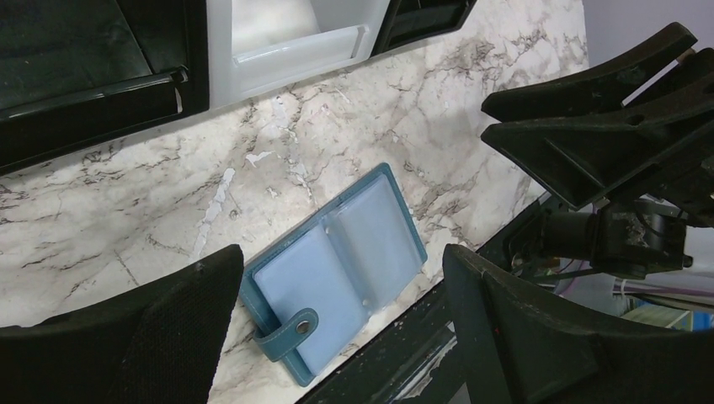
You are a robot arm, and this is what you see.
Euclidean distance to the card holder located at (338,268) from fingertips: 127 millimeters
